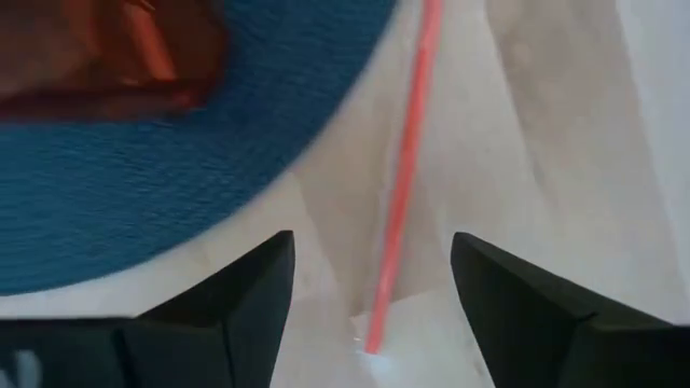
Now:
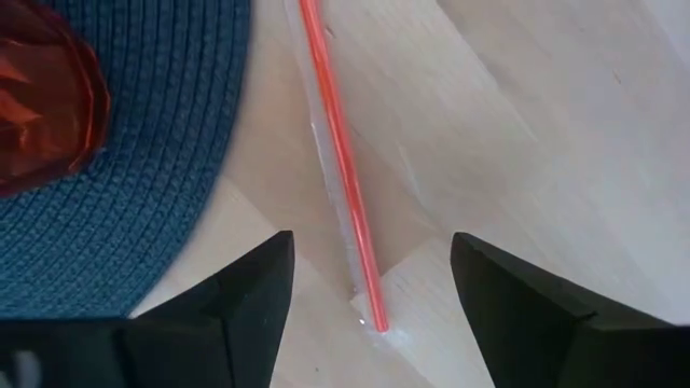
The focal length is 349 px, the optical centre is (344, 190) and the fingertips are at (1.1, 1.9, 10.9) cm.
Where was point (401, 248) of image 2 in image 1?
[418, 285]
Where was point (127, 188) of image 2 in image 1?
[201, 149]
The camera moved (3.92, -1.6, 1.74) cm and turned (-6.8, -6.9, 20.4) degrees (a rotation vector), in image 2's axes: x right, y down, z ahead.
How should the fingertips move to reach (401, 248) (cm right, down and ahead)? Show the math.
In image 1: (418, 285)
Lens distortion: small
Without the rotation = (418, 285) rotated by (6.8, 6.9, -20.4) degrees = (483, 206)
Parallax in x = 483 - 401 = 82 px
Pixels from centre = 483 - 344 = 139 px
Depth = (focal length * move right - pixels from centre * move ahead) / parallax = (349 * 3.92 - 139 * 1.74) / 82 = (1368.08 - 241.86) / 82 = 1126.22 / 82 = 13.7 cm
Right of the camera = (x - centre x) * depth / focal length = (401 - 344) * 13.7 / 349 = 2.2 cm
Down from the camera = (y - centre y) * depth / focal length = (248 - 190) * 13.7 / 349 = 2.3 cm
Offset = (right, down, depth) - fingertips = (2.2, 2.3, 13.7) - (1.1, 1.9, 10.9) = (1.1, 0.4, 2.8) cm
Between the fingers? no
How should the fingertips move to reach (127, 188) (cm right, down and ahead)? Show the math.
In image 1: (201, 149)
Lens distortion: small
Without the rotation = (201, 149) rotated by (6.8, 6.9, -20.4) degrees = (234, 154)
Parallax in x = 234 - 127 = 107 px
Pixels from centre = 234 - 344 = -110 px
Depth = (focal length * move right - pixels from centre * move ahead) / parallax = (349 * 3.92 - (-110) * 1.74) / 107 = (1368.08 - (-191.4)) / 107 = 1559.48 / 107 = 14.6 cm
Right of the camera = (x - centre x) * depth / focal length = (127 - 344) * 14.6 / 349 = -9.1 cm
Down from the camera = (y - centre y) * depth / focal length = (188 - 190) * 14.6 / 349 = -0.1 cm
Offset = (right, down, depth) - fingertips = (-9.1, -0.1, 14.6) - (1.1, 1.9, 10.9) = (-10.2, -2.0, 3.7) cm
Between the fingers? no
